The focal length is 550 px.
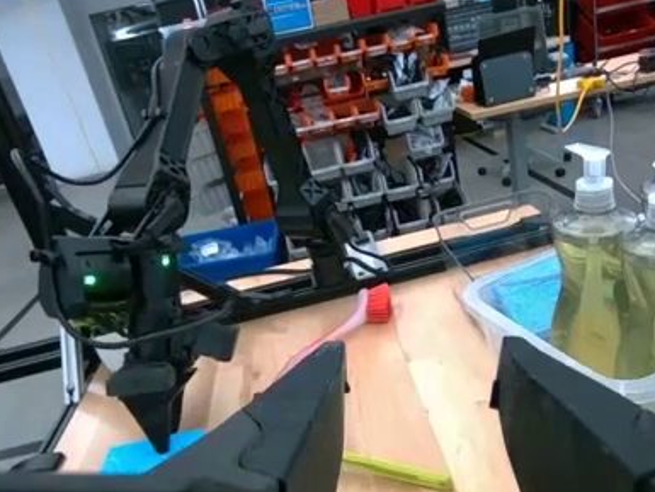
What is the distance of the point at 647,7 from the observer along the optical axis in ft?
16.263

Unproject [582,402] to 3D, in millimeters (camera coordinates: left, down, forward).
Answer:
(-35, 22, 73)

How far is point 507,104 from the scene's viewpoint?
2.454 metres

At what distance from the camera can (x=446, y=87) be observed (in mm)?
2465

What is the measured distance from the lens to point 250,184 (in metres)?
2.915

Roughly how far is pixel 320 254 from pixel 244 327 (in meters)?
0.158

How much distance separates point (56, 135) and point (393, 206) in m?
3.955

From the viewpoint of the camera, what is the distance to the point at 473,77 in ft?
8.176

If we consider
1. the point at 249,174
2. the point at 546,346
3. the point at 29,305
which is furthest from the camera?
the point at 29,305

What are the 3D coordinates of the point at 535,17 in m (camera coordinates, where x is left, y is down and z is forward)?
(-0.960, -1.051, 2.494)

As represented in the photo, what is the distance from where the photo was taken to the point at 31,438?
2222 millimetres

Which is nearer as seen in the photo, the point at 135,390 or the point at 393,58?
the point at 135,390

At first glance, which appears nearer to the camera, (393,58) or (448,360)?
(448,360)

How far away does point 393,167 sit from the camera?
101.09 inches

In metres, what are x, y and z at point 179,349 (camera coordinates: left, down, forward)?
(0.154, 0.109, 0.579)

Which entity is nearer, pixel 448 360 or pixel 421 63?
pixel 448 360

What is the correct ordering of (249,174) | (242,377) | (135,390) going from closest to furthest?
(135,390) < (242,377) < (249,174)

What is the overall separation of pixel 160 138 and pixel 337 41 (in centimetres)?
198.1

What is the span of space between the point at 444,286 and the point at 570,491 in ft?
2.419

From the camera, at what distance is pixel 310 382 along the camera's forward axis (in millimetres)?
83

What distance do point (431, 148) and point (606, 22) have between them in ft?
12.166

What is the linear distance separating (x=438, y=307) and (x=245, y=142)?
225.5cm

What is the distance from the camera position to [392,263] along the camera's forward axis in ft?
2.857
